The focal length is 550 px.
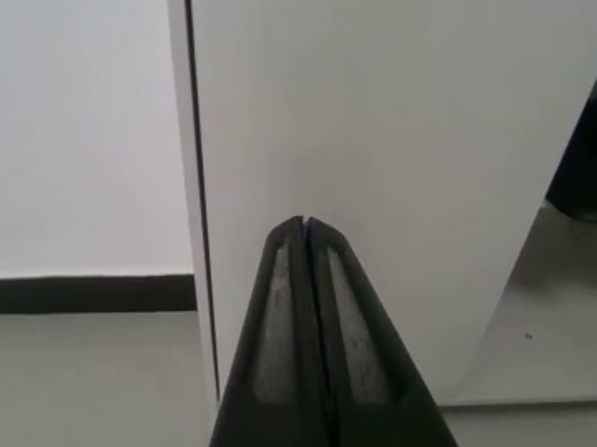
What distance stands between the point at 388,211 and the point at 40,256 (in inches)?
21.88

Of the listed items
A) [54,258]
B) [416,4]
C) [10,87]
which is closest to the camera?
[416,4]

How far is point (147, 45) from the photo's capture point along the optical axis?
58.0 cm

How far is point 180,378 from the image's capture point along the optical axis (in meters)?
0.732

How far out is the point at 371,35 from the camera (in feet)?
1.004

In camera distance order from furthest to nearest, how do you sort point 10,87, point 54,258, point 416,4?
point 54,258 > point 10,87 > point 416,4

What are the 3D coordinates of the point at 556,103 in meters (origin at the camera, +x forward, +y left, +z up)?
(0.352, -0.157, 0.073)

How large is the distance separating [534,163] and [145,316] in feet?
1.988

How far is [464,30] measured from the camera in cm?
31.3

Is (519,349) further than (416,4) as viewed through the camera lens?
Yes

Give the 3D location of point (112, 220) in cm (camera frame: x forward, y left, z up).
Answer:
(71.7, 24.8, 0.4)

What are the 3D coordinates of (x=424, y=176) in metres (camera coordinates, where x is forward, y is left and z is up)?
(0.374, -0.083, 0.030)

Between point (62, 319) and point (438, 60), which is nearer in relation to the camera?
point (438, 60)

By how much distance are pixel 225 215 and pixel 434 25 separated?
168 mm

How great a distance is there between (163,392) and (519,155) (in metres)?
0.542

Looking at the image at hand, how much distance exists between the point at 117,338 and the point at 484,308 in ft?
1.728

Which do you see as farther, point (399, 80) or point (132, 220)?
point (132, 220)

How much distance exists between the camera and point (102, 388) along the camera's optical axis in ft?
2.325

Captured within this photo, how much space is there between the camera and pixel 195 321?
0.810 meters

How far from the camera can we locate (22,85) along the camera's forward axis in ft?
1.943

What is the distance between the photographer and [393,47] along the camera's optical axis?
31.2 cm

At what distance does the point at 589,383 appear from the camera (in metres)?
0.601

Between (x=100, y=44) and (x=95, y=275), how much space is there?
339 mm
